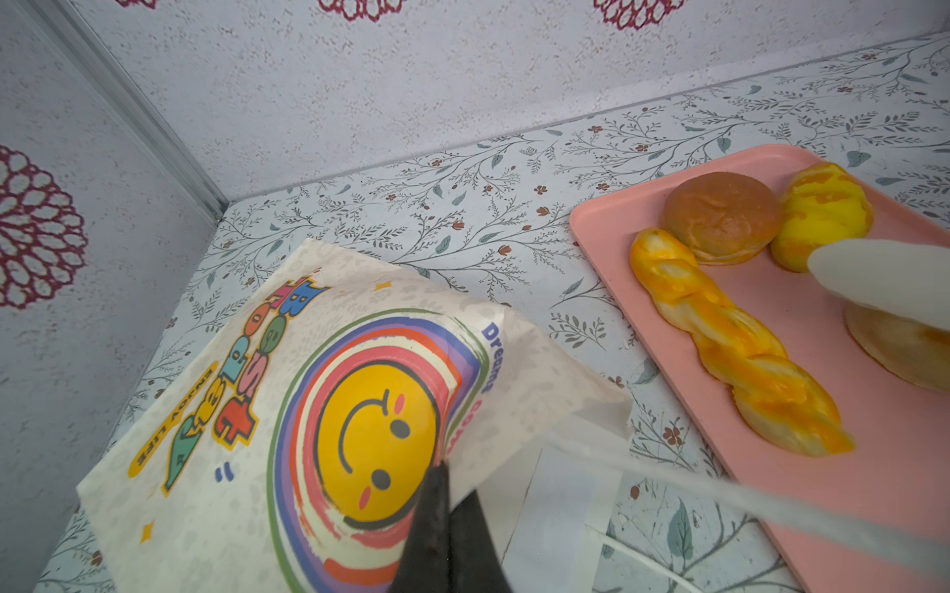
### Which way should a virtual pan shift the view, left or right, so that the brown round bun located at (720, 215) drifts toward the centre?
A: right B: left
A

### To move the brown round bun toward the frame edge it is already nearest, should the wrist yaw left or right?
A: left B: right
A

